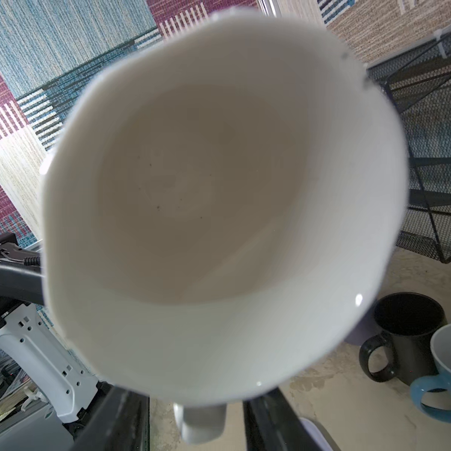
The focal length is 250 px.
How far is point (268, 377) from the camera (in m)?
0.06
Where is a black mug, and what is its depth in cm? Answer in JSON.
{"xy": [408, 314], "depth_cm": 38.8}
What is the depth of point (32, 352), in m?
0.40
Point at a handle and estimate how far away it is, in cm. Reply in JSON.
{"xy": [373, 342], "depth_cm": 35.9}
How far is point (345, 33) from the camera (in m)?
0.53
